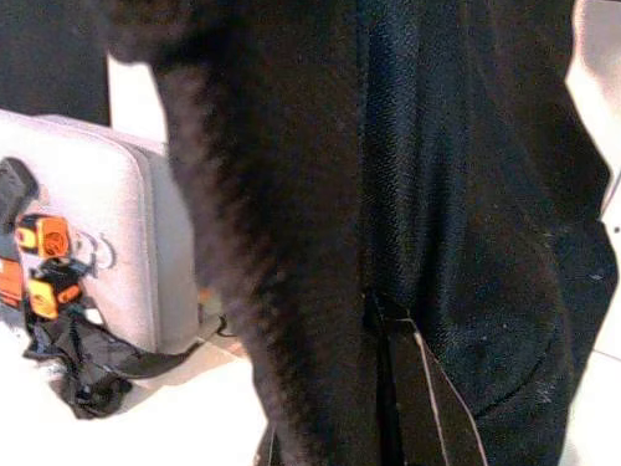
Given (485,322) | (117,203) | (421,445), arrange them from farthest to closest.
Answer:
(117,203)
(485,322)
(421,445)

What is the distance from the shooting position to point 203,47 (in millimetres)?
69

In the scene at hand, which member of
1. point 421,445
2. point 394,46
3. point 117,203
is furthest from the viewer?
point 117,203

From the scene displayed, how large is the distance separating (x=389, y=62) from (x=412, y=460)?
0.068 m

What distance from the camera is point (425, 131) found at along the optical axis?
104 mm

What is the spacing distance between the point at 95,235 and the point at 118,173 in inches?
5.65

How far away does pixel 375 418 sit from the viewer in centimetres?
7.2

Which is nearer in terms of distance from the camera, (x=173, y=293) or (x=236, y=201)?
(x=236, y=201)

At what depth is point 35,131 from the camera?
3.253 feet

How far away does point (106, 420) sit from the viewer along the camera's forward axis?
1055 millimetres

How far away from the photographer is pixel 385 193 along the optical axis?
0.337 feet

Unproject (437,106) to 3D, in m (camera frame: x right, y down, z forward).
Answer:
(0.026, -0.026, 0.105)

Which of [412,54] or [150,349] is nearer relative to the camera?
[412,54]

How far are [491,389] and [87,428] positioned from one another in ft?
3.614

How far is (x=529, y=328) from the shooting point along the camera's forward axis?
0.430ft

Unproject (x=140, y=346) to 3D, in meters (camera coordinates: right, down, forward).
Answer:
(-0.345, 0.231, 1.030)

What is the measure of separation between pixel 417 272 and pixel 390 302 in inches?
0.73

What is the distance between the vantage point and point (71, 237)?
99.7 centimetres

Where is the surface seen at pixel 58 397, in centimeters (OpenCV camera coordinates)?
(-52.6, 34.3, 105.4)

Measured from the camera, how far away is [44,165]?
0.985 meters

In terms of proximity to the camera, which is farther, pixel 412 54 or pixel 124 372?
pixel 124 372

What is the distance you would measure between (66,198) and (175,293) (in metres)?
0.290

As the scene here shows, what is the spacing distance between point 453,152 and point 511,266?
39 millimetres
